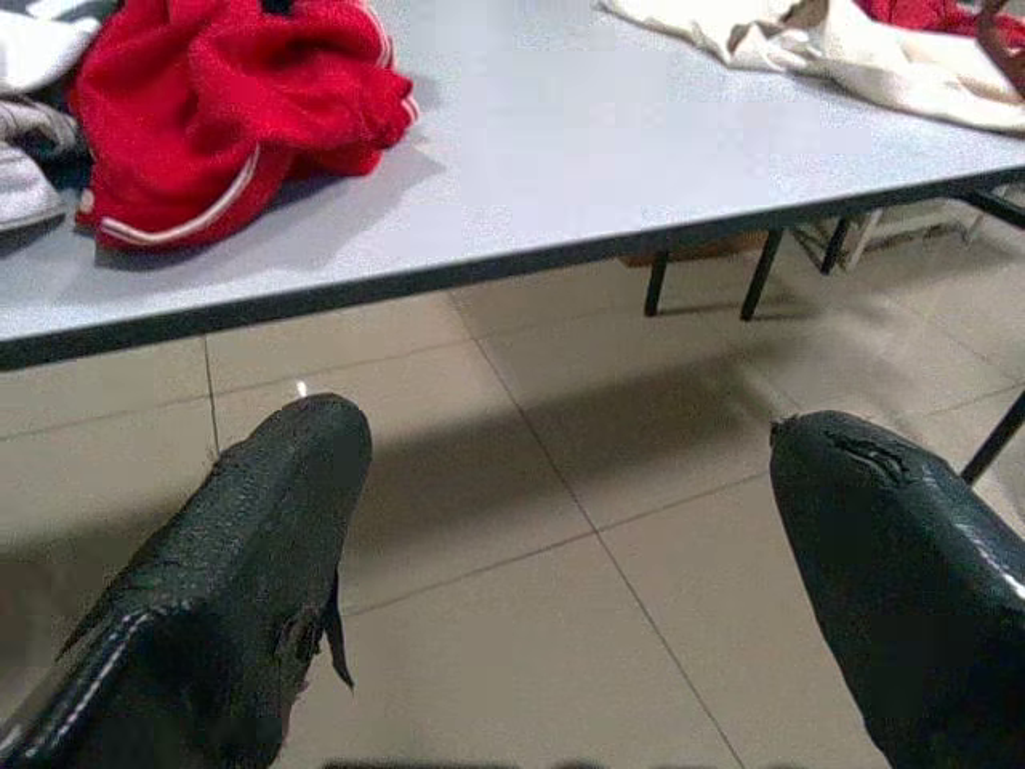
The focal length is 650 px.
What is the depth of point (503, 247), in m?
0.320
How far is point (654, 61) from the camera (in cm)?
63.8
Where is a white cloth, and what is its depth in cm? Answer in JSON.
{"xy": [923, 72], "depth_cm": 57.9}
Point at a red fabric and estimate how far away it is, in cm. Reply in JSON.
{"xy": [186, 87], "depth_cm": 32.0}
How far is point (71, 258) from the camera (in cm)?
27.8
